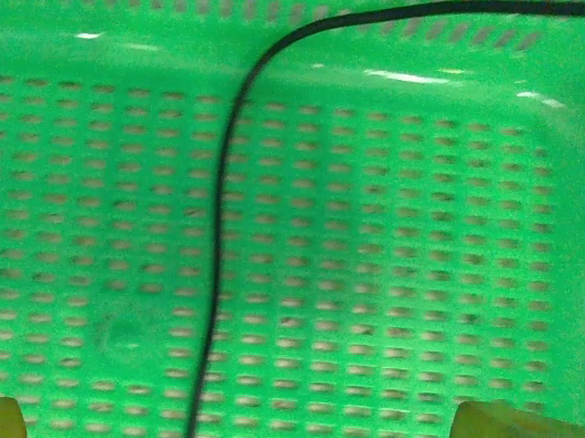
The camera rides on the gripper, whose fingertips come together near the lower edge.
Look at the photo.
Q: does the gripper need to shift left to line up with the green basket at (403,266)
A: no
Q: How big a vertical shift, in the end effector's frame, aims the gripper at the green basket at (403,266) (millimeters)?
A: up: 8 millimetres
Q: depth of the green basket at (403,266)
Give it in millimeters.
A: 142 millimetres
